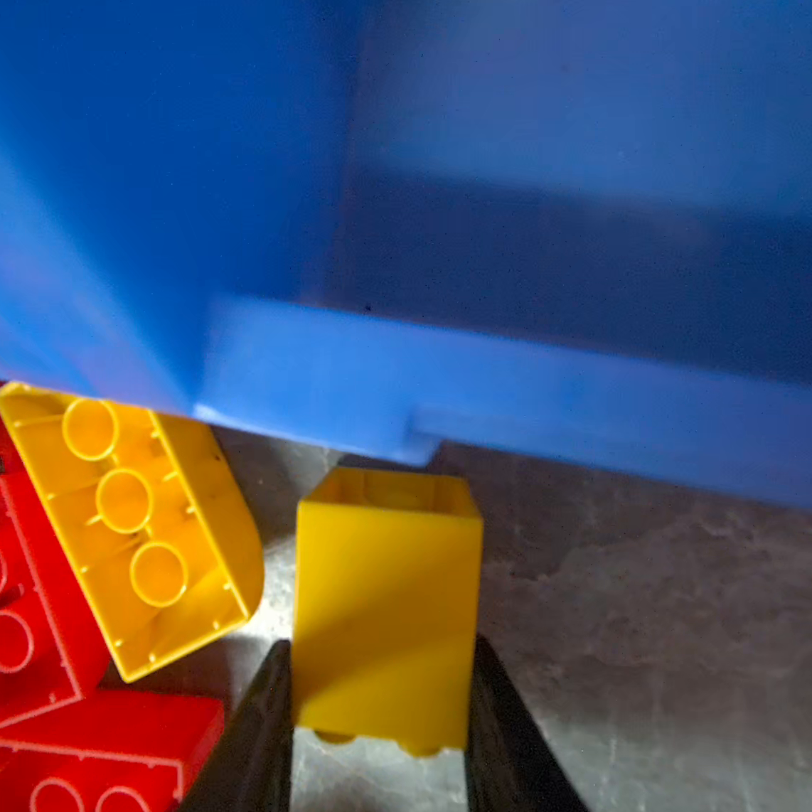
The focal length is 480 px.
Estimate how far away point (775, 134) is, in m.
0.096
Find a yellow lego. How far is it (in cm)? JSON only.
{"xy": [390, 529], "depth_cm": 8.2}
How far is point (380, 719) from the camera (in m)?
0.085
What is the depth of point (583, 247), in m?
0.102
